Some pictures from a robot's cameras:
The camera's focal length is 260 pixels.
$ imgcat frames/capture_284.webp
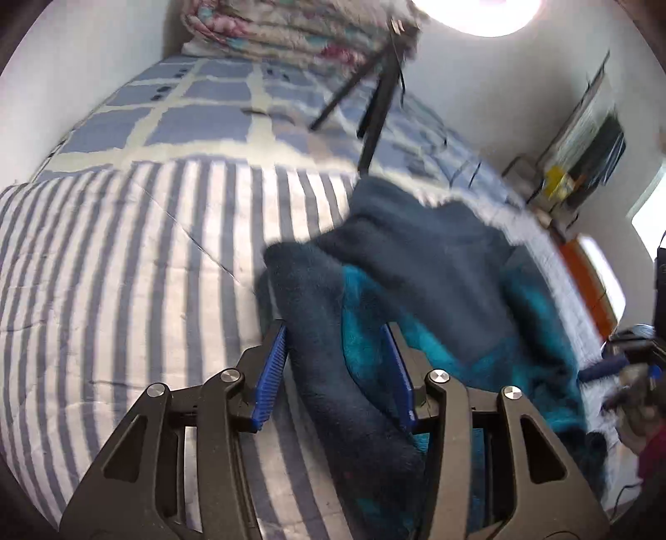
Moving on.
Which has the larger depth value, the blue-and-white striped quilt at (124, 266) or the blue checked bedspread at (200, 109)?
The blue checked bedspread sits farther back.
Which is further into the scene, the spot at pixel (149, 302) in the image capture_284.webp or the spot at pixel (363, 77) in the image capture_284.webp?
That's the spot at pixel (363, 77) in the image capture_284.webp.
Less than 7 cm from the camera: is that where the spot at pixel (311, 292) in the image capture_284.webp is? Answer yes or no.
no
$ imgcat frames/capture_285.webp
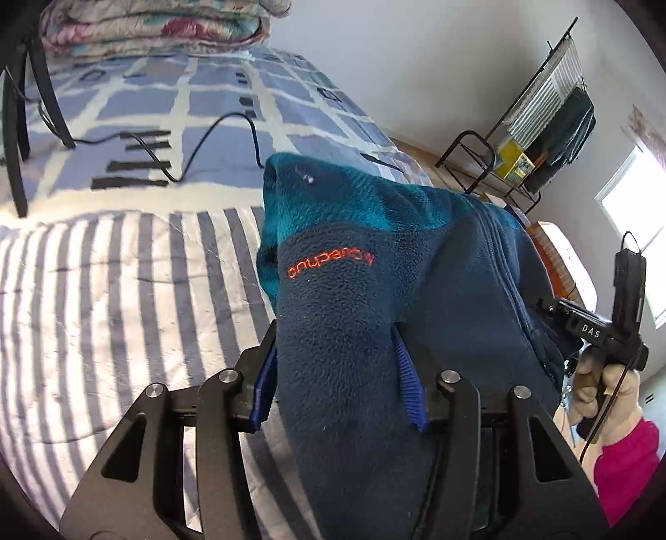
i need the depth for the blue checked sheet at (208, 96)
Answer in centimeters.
Somewhere near 33.2 cm.
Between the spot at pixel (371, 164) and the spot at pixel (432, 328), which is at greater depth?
Farther: the spot at pixel (371, 164)
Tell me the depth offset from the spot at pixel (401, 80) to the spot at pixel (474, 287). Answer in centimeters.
-98.4 cm.
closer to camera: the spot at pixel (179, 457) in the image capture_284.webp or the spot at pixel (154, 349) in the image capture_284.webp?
It's the spot at pixel (179, 457) in the image capture_284.webp.
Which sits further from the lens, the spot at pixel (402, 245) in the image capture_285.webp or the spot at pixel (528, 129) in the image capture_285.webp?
The spot at pixel (528, 129) in the image capture_285.webp is farther.
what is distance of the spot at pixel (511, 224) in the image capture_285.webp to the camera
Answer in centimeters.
About 22.7 cm from the camera.
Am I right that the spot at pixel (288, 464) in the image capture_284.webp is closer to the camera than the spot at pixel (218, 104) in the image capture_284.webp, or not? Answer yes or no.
yes
